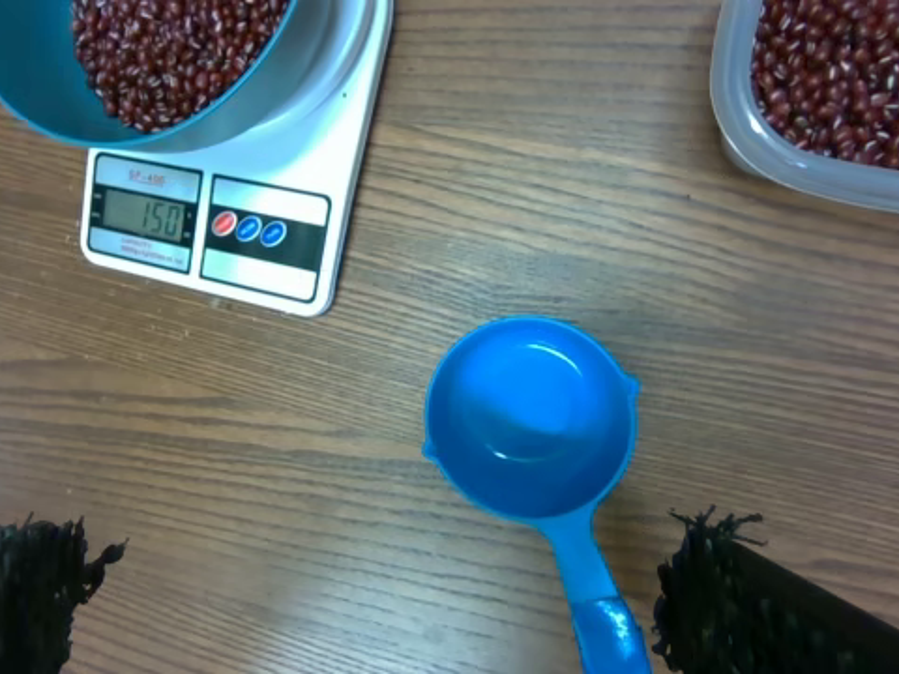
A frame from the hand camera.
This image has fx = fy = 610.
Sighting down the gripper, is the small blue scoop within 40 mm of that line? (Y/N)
N
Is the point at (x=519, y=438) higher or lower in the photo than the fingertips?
higher
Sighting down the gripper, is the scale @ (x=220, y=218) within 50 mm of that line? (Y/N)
N
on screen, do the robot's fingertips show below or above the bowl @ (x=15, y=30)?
below
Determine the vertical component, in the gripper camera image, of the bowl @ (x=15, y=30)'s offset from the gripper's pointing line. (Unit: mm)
up 84
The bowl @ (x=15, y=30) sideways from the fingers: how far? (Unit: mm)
left 172
